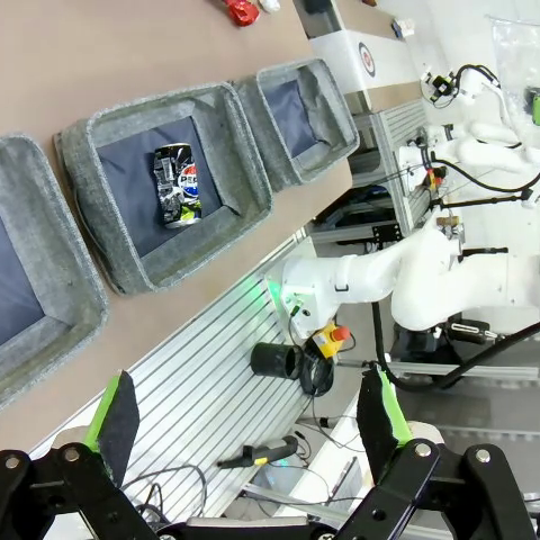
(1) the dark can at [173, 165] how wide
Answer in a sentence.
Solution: From the image, the width of the dark can at [173, 165] is estimated at 5.6cm.
